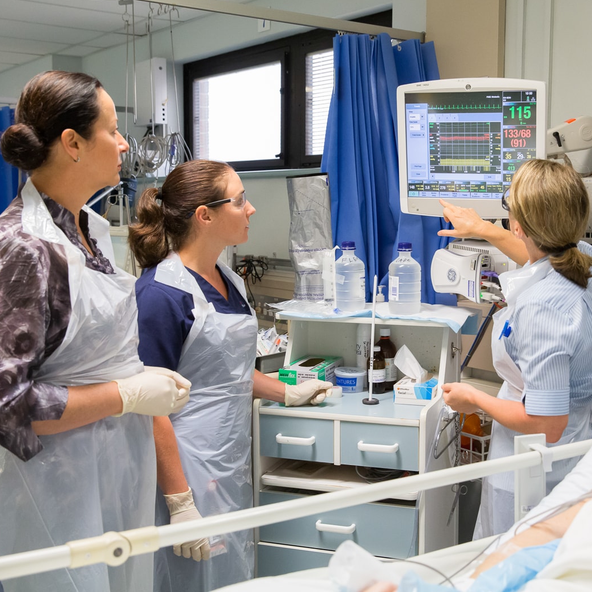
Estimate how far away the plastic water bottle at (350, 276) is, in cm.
230.1
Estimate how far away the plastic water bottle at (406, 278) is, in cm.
226.6
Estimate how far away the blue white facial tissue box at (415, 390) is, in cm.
210.7
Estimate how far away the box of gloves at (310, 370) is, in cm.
227.5
